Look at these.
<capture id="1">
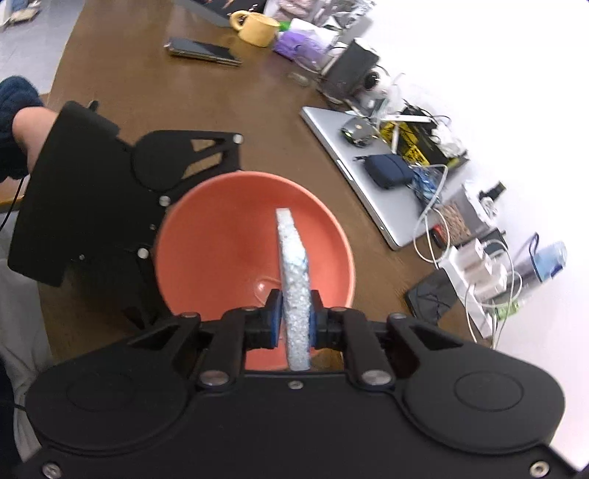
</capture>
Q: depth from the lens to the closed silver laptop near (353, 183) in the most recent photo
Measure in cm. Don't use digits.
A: Forty-seven centimetres.
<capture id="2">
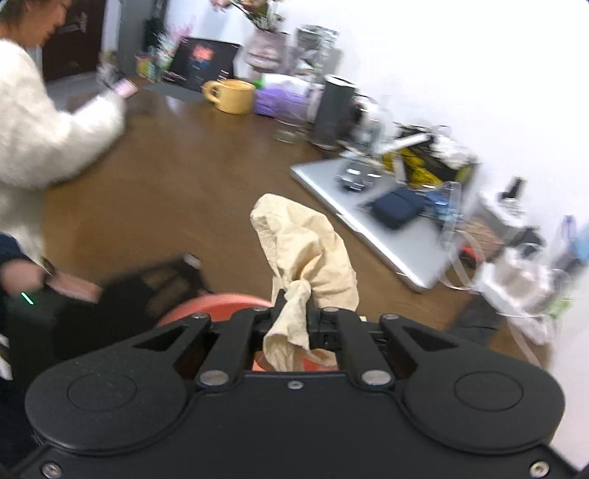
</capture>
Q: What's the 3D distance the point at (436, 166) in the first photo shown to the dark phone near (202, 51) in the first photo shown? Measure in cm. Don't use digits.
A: Fifty-nine centimetres.
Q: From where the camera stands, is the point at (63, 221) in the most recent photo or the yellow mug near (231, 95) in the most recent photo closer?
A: The point at (63, 221) in the most recent photo.
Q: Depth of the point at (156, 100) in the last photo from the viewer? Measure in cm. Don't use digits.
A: Sixty-six centimetres.
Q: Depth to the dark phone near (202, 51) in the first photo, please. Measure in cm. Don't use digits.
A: Forty-six centimetres.
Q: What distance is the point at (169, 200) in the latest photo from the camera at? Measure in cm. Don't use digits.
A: Thirty-eight centimetres.
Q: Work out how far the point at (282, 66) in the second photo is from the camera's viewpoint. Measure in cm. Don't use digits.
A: Seventy-eight centimetres.
